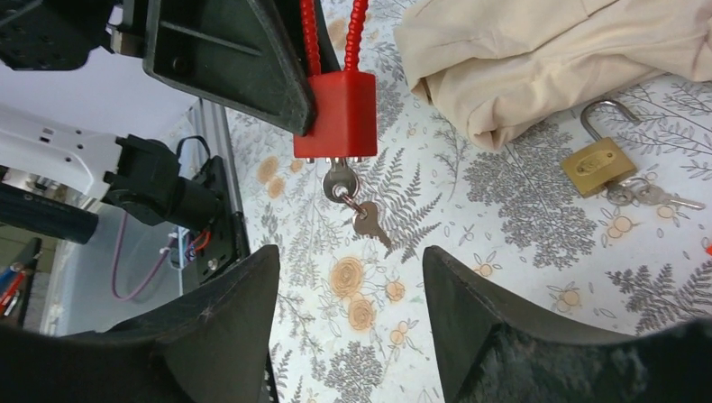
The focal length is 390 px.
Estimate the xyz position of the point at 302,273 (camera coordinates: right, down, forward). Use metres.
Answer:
(-0.057, 0.076, 0.412)

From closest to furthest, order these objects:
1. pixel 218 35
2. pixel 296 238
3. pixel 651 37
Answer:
pixel 218 35
pixel 651 37
pixel 296 238

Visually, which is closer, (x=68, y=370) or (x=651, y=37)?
(x=68, y=370)

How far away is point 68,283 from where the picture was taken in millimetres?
781

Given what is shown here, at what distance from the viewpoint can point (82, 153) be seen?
0.407m

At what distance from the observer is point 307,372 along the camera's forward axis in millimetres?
360

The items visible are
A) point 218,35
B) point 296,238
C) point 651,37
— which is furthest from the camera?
point 296,238

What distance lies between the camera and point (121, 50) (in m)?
0.164

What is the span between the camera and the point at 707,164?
0.801ft

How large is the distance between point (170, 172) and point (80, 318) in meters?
0.420

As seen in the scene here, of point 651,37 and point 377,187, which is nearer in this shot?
point 651,37

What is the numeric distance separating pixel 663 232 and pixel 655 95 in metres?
0.103

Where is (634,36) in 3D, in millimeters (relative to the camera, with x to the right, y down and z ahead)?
(182, -108, 254)

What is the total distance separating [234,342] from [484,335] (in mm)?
57

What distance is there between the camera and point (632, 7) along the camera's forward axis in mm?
256

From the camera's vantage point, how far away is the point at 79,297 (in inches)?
28.35

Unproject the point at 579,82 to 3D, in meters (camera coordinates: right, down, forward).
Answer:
(0.159, -0.084, 0.276)

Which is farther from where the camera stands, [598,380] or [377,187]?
[377,187]

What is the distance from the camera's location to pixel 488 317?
8.0 cm

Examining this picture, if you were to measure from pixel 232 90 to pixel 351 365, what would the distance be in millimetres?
261

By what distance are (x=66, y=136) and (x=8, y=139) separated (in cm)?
4.6

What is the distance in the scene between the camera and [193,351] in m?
0.069

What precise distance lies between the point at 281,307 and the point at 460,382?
1.108 ft
